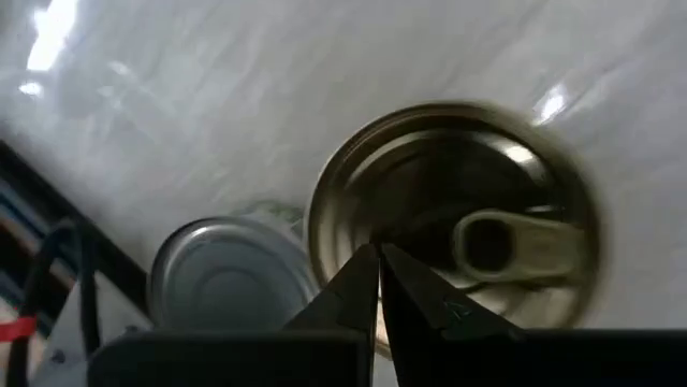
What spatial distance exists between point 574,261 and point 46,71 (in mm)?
272

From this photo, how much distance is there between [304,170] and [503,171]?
0.274 feet

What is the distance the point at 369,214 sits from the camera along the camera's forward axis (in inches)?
5.70

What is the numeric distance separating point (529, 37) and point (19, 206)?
0.28 meters

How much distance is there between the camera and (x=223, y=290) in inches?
5.71

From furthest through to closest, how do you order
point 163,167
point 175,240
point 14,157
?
1. point 14,157
2. point 163,167
3. point 175,240

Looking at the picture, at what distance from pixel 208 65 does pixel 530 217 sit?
15.3cm

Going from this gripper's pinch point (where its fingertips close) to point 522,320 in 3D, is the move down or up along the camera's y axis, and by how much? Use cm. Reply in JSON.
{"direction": "down", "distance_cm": 3.0}

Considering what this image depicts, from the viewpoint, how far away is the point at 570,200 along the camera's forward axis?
13.0cm

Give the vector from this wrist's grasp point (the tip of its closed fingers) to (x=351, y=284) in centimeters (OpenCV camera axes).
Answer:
(-0.9, 0.0, -3.4)

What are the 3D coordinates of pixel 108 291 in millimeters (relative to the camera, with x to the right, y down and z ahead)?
(-132, 53, 191)

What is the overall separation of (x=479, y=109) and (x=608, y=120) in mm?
45

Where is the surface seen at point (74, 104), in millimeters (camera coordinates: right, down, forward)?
(-148, -50, 187)

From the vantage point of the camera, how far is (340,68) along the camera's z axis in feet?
0.47

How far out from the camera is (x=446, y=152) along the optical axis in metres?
0.14

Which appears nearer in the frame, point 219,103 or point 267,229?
point 267,229

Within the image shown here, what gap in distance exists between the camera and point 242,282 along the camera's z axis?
0.471 feet

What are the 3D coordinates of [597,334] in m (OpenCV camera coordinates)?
(0.026, 0.014, 0.035)

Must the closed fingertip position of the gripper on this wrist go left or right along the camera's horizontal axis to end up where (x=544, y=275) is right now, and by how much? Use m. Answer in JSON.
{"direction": "right", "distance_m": 0.066}

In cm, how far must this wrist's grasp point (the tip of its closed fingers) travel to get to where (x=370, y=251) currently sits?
1.1

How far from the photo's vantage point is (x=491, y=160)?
5.24 inches

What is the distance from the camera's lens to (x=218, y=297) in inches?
5.72

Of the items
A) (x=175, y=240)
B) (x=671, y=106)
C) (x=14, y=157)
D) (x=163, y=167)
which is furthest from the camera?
(x=14, y=157)

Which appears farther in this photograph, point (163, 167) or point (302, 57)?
point (163, 167)

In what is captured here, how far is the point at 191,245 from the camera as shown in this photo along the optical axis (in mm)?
145

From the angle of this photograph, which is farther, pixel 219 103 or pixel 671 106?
pixel 219 103

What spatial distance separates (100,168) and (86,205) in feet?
0.09
